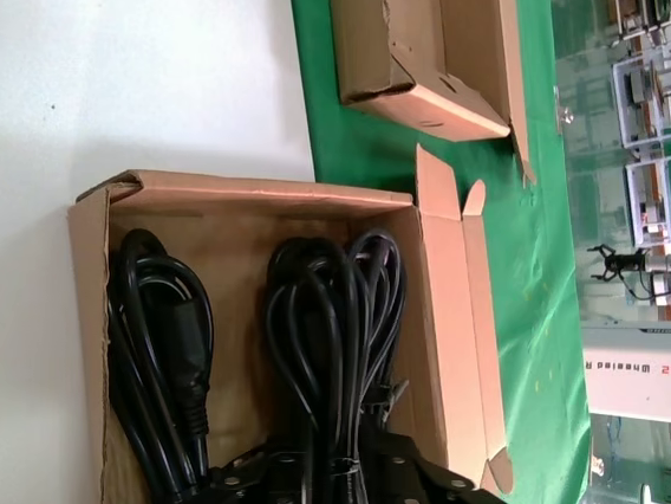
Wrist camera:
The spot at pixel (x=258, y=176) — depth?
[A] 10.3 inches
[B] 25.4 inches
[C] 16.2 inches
A

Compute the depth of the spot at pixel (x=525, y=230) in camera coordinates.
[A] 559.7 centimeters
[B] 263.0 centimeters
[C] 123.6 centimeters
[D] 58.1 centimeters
D

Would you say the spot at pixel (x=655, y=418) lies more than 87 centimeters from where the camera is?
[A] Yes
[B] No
A

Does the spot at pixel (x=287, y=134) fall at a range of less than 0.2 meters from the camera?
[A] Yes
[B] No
B

